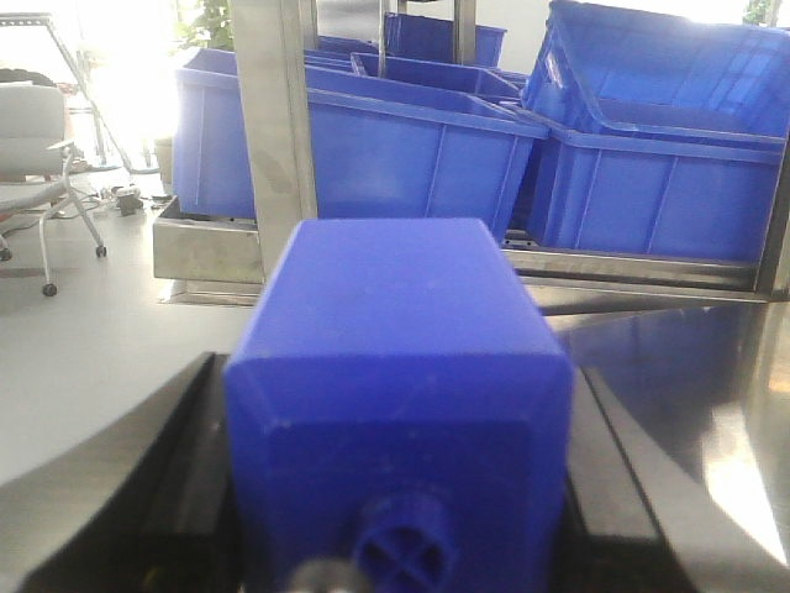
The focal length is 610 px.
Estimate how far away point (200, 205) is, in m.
0.709
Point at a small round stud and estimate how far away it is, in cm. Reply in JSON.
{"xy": [400, 556], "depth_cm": 7.5}
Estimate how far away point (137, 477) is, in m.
0.075
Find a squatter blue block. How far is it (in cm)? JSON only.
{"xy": [400, 309], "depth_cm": 8.7}
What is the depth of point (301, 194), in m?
0.638
